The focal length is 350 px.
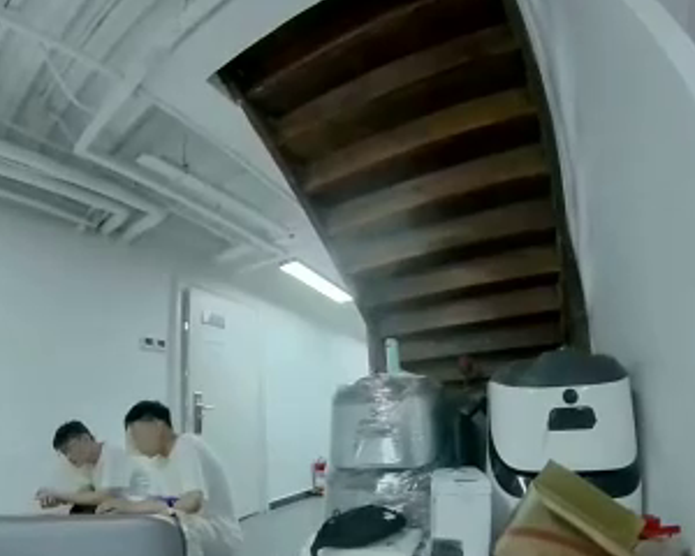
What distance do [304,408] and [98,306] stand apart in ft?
8.218

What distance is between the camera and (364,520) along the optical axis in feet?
3.221

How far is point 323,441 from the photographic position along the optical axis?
3.895 metres

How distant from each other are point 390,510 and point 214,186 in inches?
79.88

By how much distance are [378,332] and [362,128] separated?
133.8 cm

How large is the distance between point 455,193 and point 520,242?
508 mm

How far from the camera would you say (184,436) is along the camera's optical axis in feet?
4.412

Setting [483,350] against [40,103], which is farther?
[483,350]

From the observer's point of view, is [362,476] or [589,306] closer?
[362,476]

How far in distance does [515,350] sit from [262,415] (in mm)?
2253

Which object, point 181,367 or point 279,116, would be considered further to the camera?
point 181,367

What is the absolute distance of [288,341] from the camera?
3818 mm

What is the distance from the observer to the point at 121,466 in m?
1.439

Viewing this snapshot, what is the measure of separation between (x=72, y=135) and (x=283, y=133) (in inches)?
49.83

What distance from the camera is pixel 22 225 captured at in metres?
1.657

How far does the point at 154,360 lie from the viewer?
222.8 centimetres

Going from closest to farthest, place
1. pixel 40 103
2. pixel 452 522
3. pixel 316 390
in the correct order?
pixel 452 522, pixel 40 103, pixel 316 390

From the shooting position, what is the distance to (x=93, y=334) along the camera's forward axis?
6.163ft

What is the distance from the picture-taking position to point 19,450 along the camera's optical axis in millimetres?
1194

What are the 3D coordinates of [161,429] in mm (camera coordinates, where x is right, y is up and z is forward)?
(-837, -653, 1319)

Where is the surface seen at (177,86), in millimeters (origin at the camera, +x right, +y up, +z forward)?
(-716, 921, 1494)

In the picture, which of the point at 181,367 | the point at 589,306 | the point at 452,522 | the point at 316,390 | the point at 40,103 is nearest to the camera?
the point at 452,522

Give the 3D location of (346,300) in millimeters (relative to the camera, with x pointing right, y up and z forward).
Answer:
(-10, -242, 4052)
